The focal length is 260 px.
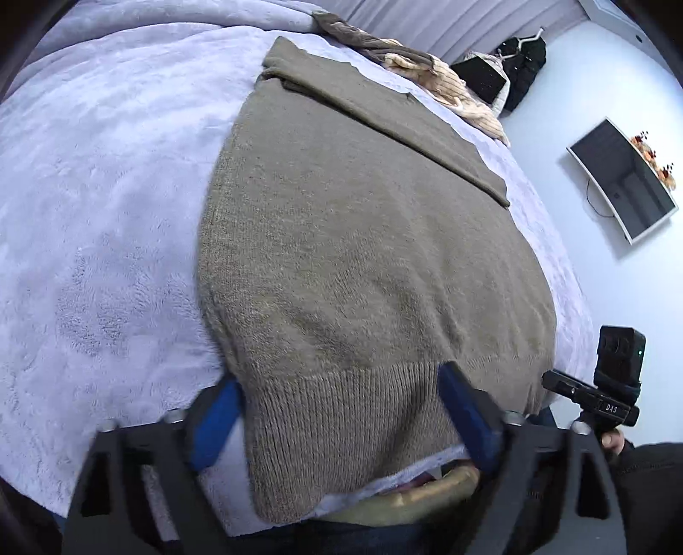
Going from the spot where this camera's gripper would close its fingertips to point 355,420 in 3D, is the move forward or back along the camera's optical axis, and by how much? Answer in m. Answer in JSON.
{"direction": "back", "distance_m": 0.025}

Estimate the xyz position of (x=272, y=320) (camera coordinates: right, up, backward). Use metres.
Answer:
(-0.029, -0.012, -0.103)

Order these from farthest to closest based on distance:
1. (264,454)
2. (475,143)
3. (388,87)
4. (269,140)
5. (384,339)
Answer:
(475,143) > (388,87) > (269,140) > (384,339) > (264,454)

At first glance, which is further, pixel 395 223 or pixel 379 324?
pixel 395 223

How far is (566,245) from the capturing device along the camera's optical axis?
110.9cm

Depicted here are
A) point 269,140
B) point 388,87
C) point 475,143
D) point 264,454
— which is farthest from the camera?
point 475,143

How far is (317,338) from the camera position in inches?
4.29

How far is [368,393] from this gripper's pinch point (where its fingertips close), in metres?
0.025

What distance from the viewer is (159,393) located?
0.243 feet

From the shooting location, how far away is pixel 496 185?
35.7 centimetres

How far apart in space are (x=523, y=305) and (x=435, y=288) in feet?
0.485

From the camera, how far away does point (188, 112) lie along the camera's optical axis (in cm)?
13.1

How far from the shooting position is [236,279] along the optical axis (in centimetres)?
10.3

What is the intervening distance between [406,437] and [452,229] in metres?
0.179

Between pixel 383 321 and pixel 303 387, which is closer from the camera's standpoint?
pixel 303 387

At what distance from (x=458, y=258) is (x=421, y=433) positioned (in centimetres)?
13.7

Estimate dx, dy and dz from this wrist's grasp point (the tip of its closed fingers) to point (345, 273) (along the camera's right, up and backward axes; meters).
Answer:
(0.001, 0.044, 0.000)

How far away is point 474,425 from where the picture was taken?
73mm

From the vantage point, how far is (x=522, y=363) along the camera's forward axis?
18.5cm

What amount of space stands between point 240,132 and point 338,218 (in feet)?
0.303

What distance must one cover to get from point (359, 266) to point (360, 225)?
0.102 ft

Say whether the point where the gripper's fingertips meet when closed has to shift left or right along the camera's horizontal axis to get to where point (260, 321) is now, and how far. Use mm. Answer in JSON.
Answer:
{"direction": "left", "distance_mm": 33}

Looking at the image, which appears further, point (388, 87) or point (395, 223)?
point (388, 87)

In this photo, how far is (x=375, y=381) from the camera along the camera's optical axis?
0.114m

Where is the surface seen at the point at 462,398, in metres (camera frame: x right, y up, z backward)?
(0.045, -0.040, -0.087)

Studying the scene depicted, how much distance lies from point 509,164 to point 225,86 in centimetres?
79.2

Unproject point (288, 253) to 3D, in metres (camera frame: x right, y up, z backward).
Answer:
(-0.026, 0.018, -0.121)
